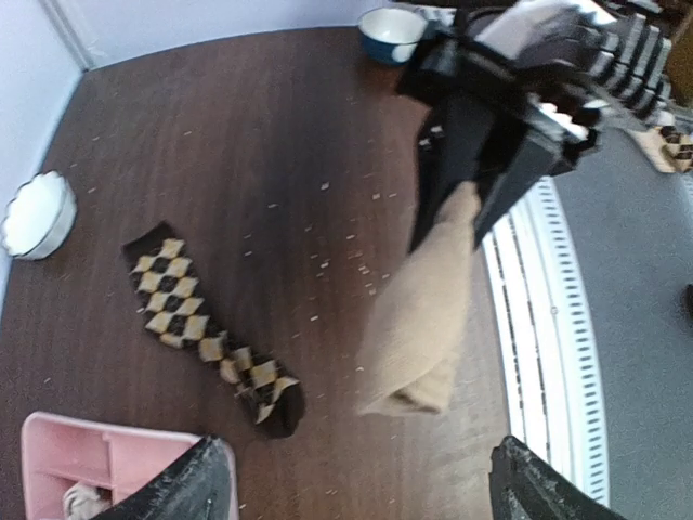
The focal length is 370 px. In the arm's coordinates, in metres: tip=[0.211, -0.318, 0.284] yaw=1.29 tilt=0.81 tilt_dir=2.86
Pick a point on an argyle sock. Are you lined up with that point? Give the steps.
Argyle sock: at (206, 338)
Spot straight below the gripper: (359, 426)
Gap right in the picture ≈ -0.158 m
Gap up in the picture ≈ 0.081 m
Picture right, in the arm's axes = (cos(yaw), sin(yaw)) = (cos(1.29), sin(1.29)) = (0.277, 0.961)
Picture up, in the arm's axes = (-sin(yaw), cos(yaw)) = (-0.961, 0.277)
Move = gap right × picture right + gap up × picture up = -0.158 × (0.277, 0.961) + 0.081 × (-0.961, 0.277) = (-0.122, -0.129) m
Target = tip + move = (0.211, -0.318) + (-0.122, -0.129) = (0.089, -0.447) m
Distance to move = √((-0.122)² + (-0.129)²) = 0.178 m
Lined up (within 0.02 m)? 0.178 ≥ 0.02, so no
